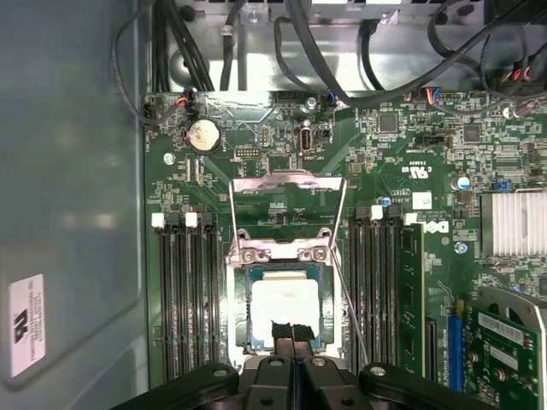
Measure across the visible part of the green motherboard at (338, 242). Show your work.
Physical span ≈ 23.2 cm
Endpoints: (146, 240), (497, 245)
Span in pixels = √((497 − 146)² + (245 − 240)²) = 351 px
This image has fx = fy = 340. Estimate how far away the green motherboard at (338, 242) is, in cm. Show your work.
Depth = focal length × physical span ÷ span in pixels = 340 × 23.2 ÷ 351 = 22.5 cm
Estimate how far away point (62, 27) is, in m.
0.14
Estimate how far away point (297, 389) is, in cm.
11.1
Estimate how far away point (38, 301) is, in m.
0.12
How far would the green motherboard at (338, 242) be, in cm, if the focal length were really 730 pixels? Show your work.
Depth = focal length × physical span ÷ span in pixels = 730 × 23.2 ÷ 351 = 48.3 cm
